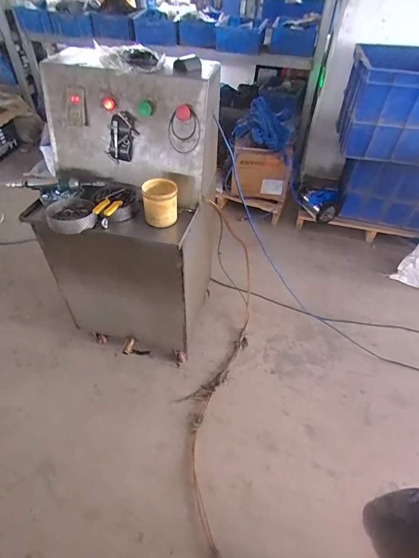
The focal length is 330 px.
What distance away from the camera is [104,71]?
0.929m

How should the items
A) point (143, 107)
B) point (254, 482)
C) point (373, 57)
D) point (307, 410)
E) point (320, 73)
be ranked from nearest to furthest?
point (143, 107) → point (254, 482) → point (307, 410) → point (373, 57) → point (320, 73)

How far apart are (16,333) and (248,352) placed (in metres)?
1.161

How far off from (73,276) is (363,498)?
1.279 meters

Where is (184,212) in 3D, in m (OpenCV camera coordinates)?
(-0.084, -0.218, 1.091)

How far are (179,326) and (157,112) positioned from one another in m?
0.756

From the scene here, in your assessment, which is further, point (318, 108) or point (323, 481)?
point (318, 108)

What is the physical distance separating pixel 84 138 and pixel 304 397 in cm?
129.4

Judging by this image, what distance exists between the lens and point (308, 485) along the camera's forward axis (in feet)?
3.816

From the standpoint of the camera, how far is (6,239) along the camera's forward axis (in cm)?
208.3

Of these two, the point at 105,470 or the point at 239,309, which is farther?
the point at 239,309

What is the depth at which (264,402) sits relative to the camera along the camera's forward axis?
4.465ft

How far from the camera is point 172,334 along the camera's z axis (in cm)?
134.8

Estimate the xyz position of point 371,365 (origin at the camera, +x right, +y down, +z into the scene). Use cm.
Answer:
(73.3, 39.3, 150.2)

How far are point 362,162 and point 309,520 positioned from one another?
167.1 centimetres

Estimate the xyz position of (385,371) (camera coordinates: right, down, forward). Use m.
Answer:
(0.787, 0.413, 1.480)

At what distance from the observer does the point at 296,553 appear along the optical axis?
1033 mm

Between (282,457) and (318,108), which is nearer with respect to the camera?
(282,457)

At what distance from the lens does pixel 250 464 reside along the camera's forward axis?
3.914 ft

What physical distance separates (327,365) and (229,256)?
0.786 meters

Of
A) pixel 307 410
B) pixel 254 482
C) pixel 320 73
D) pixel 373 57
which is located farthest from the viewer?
pixel 320 73

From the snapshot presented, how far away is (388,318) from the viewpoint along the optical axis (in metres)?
1.695

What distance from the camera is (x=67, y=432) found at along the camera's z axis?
125.5 cm
